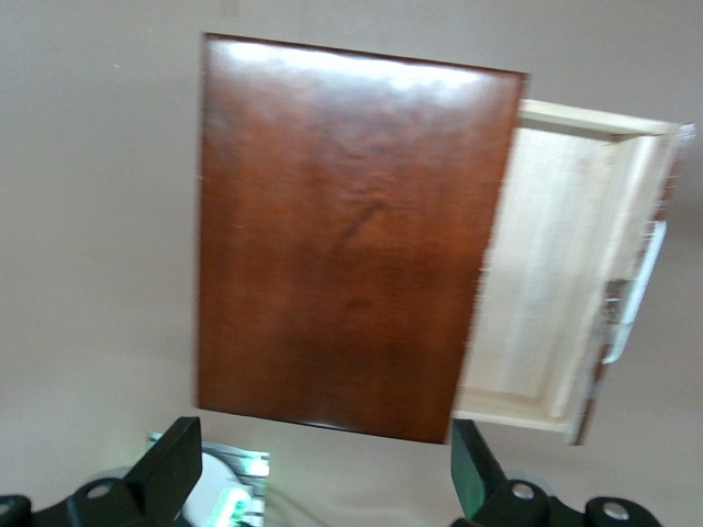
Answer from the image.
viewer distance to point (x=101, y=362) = 66cm
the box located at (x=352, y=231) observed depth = 36cm
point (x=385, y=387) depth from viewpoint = 40cm
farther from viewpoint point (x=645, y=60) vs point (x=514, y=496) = Point (x=645, y=60)
